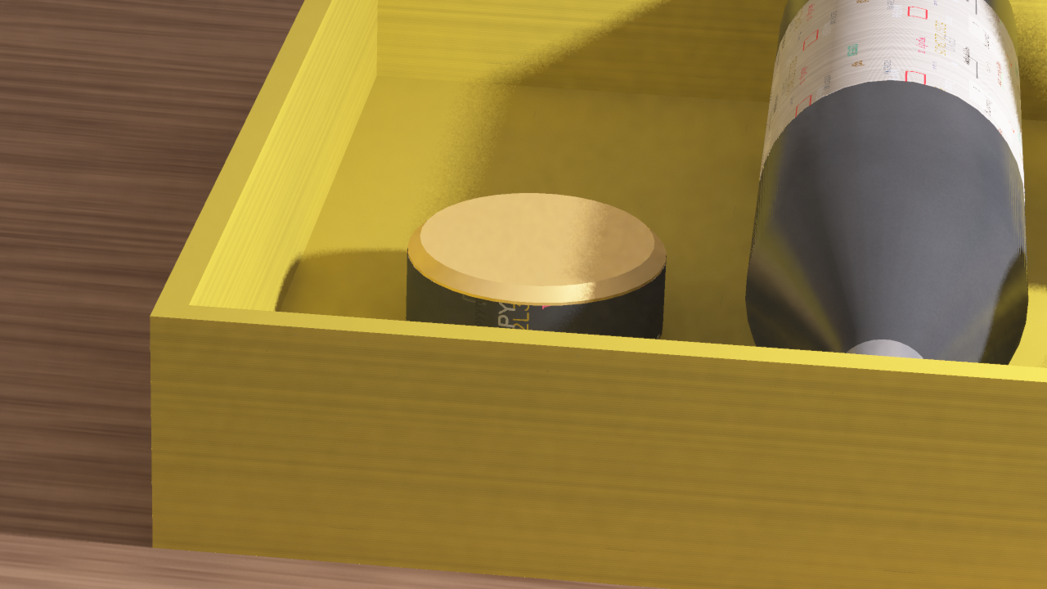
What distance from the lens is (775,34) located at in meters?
1.408

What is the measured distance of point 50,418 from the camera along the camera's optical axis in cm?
115.7

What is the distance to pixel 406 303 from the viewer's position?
120.9 centimetres

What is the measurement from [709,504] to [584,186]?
0.301 metres

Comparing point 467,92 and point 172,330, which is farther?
point 467,92

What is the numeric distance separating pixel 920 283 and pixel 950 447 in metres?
0.078

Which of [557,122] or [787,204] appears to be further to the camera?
[557,122]

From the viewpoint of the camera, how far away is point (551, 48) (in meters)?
1.421

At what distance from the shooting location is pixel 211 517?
3.524 ft

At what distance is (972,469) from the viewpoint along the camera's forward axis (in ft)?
3.416

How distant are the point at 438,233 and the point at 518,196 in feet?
0.138

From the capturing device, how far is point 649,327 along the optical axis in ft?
3.916

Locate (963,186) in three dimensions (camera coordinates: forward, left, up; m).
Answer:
(1.130, -0.136, 0.033)

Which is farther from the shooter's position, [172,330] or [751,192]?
[751,192]

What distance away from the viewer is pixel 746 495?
1.052 meters

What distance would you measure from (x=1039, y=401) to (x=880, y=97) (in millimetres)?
182

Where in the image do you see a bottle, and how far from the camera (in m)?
[892, 183], 1.123 m

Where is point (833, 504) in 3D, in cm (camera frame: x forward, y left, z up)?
(105.0, -8.9, -6.0)
